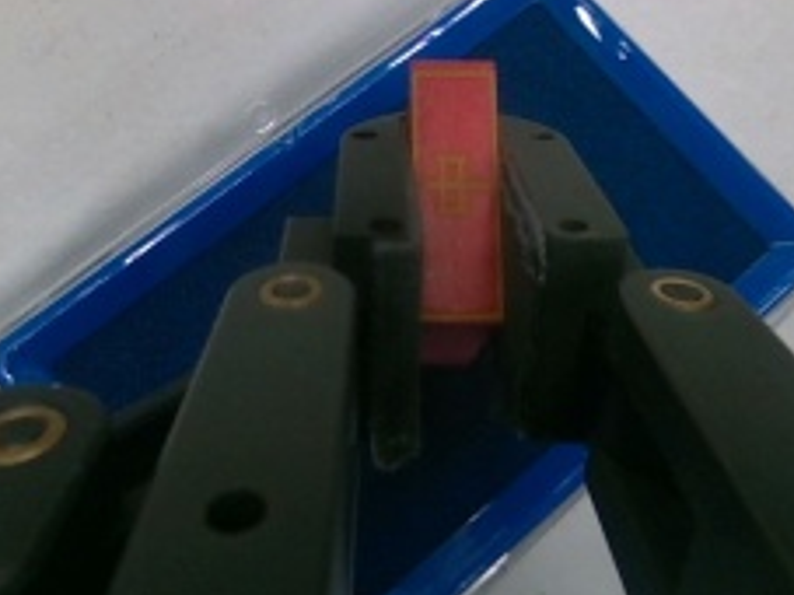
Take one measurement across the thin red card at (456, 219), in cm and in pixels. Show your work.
True size ≈ 4.3 cm
Edges: (456, 61), (456, 362)
Size in pixels = 362 − 61 = 301 px
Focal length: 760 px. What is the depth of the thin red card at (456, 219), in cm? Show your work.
Depth = focal length × true size / size in pixels = 760 × 4.3 / 301 = 10.9 cm
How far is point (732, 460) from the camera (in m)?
0.058
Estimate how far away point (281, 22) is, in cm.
16.5
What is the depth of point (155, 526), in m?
0.053
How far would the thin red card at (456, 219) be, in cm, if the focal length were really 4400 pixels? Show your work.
Depth = focal length × true size / size in pixels = 4400 × 4.3 / 301 = 62.9 cm
